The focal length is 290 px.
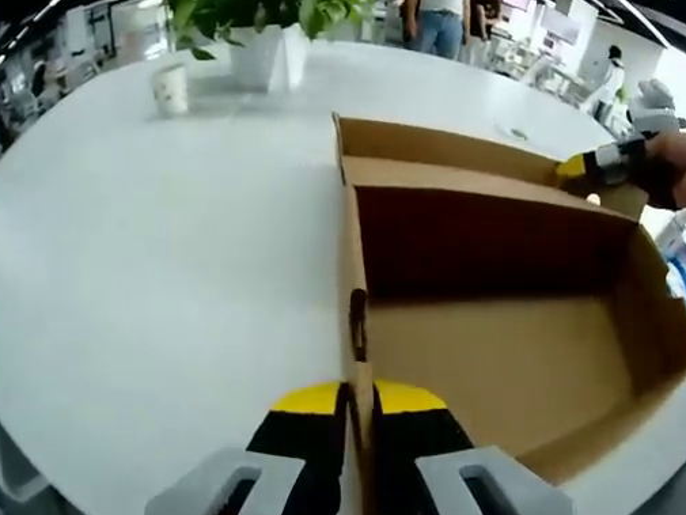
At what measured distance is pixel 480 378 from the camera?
0.510 feet

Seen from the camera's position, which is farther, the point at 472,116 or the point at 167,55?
the point at 167,55

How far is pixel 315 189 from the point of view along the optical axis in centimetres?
27.7

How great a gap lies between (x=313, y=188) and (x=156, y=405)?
0.23 meters

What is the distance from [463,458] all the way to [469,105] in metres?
0.60

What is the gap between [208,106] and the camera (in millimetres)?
404

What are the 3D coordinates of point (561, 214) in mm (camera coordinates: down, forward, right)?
(-28, 145, 141)

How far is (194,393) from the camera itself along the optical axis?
154mm

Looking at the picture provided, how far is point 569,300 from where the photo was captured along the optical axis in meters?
0.19

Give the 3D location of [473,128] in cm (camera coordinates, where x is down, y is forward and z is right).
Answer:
(-21.6, 40.9, 21.4)

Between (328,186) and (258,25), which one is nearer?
(328,186)

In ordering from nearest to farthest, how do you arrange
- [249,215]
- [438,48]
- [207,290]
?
[207,290] → [249,215] → [438,48]

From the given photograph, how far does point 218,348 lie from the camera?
0.17m

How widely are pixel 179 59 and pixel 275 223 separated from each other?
3.104ft

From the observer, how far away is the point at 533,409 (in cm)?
13.8

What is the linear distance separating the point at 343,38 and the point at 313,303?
3183 mm

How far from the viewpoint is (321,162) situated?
1.005 feet

